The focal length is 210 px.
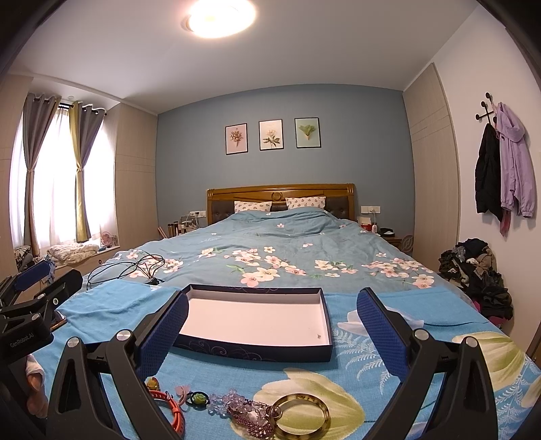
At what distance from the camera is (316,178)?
2.366 meters

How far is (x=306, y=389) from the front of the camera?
0.194 m

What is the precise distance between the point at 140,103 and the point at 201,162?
135.4cm

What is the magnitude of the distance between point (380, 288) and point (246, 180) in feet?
7.197

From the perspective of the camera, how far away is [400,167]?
213.9 centimetres

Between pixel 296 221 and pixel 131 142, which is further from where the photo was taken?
pixel 131 142

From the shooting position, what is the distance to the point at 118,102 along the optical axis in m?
1.728

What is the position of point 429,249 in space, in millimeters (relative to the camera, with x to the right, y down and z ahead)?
(1781, 167, 1845)

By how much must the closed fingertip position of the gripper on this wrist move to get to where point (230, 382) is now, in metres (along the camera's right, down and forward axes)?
(-0.053, 0.150, 0.080)

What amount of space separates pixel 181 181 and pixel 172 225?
2.110 ft

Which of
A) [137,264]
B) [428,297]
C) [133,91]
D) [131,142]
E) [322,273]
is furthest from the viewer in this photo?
[131,142]

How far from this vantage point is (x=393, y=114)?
202.0 cm

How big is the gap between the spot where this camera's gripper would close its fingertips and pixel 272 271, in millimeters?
643

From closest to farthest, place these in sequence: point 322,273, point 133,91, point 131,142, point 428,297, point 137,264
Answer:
point 428,297, point 322,273, point 137,264, point 133,91, point 131,142

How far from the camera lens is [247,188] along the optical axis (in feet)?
8.108

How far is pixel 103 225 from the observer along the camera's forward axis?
6.879ft

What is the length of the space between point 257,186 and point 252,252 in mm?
1610

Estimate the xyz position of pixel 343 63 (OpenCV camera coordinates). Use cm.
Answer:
(78.5, -187.4, 160.6)

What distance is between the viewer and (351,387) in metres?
0.186

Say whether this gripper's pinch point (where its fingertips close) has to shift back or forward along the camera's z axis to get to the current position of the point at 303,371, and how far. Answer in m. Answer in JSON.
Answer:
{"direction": "forward", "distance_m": 0.098}

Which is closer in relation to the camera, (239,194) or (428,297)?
(428,297)

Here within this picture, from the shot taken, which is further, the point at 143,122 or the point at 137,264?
the point at 143,122

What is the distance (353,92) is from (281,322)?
2.825 metres

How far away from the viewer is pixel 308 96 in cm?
218.7

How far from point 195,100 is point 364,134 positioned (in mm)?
2347

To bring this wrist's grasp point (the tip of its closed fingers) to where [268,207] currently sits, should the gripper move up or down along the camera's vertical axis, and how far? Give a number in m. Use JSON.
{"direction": "up", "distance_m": 0.332}

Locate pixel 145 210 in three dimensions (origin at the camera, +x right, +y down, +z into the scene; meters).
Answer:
(-1.795, -0.349, 2.568)
